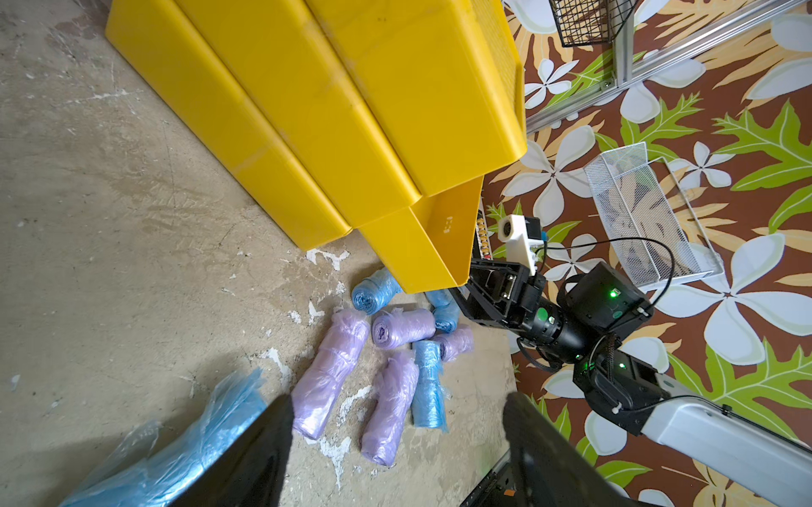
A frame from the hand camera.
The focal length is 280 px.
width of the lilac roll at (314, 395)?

33 mm

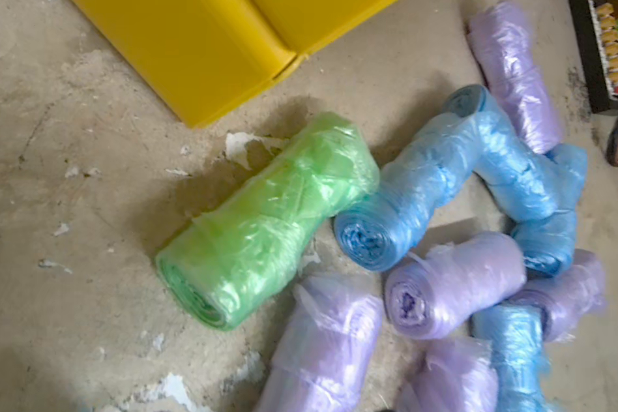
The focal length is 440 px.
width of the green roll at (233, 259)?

35 mm

